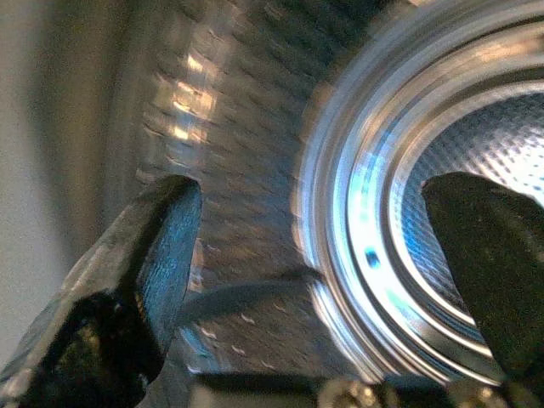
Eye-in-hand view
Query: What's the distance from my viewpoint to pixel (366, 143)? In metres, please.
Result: Somewhere near 0.527m.
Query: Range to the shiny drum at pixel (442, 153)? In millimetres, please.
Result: The camera is 495mm from the shiny drum at pixel (442, 153).
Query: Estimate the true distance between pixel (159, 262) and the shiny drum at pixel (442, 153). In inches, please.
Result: Roughly 20.2in in a straight line.
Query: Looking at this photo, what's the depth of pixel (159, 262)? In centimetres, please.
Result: Approximately 6.4cm.
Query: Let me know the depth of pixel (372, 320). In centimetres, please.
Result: The depth is 52.4cm.
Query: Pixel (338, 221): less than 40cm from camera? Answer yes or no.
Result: no
